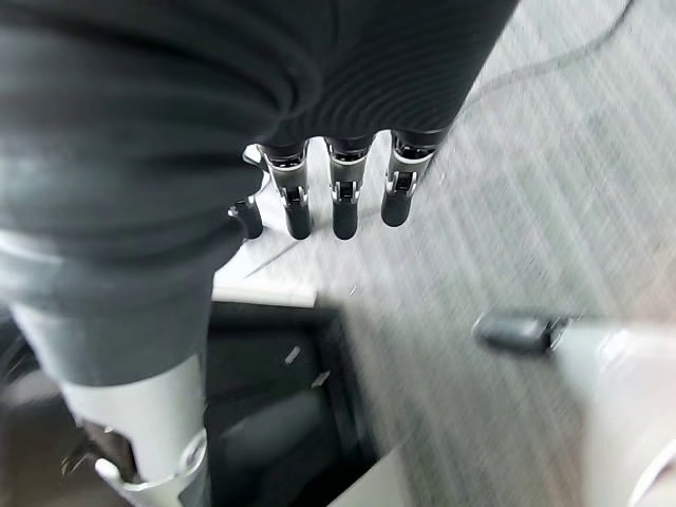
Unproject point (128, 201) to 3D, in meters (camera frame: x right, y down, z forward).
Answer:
(-0.027, -0.010, 0.046)

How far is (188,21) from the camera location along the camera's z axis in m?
0.041

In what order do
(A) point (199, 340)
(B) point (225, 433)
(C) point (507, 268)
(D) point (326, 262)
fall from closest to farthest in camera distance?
(A) point (199, 340) < (B) point (225, 433) < (C) point (507, 268) < (D) point (326, 262)

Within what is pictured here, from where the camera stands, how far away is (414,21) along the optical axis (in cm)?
6.0

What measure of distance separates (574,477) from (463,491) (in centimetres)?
17.7

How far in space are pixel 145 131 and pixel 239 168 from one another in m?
0.021

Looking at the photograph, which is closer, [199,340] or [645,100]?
[199,340]

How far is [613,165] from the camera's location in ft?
1.782

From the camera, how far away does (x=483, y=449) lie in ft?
1.936

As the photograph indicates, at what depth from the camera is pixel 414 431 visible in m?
0.652

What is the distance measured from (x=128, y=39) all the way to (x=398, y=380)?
0.709m

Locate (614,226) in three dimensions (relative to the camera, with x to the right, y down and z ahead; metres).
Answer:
(0.467, -0.073, 0.533)

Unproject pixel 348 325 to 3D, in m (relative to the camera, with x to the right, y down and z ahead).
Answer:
(0.060, 0.122, 0.748)

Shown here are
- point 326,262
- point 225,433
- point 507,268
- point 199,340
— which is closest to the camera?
point 199,340

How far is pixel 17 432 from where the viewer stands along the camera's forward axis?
11.11 inches

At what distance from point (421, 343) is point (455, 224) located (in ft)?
0.801

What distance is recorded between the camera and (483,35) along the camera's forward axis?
0.219ft

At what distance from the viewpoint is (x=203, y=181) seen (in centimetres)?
5.5

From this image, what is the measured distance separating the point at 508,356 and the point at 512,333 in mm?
41

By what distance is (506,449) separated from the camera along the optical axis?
22.55 inches

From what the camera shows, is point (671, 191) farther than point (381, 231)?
No

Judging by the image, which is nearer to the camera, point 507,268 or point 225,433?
point 225,433

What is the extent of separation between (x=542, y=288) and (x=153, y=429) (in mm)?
649
